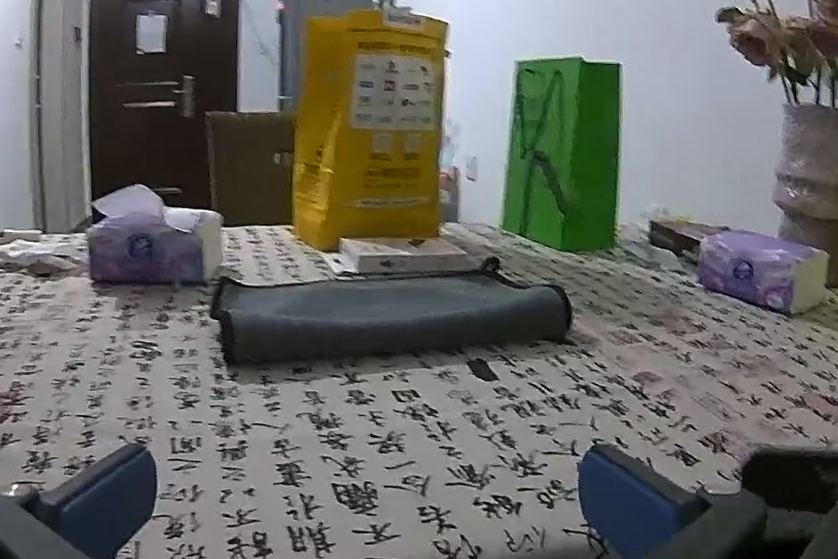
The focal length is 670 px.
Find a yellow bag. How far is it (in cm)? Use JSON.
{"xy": [370, 98], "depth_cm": 80.4}
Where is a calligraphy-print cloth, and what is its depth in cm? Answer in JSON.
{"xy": [375, 491], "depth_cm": 33.1}
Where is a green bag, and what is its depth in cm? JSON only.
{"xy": [562, 166], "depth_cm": 89.5}
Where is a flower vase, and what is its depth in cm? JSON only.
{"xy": [814, 190], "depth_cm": 72.3}
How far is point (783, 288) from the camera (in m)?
0.625
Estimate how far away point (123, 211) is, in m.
0.680
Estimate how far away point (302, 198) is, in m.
0.917
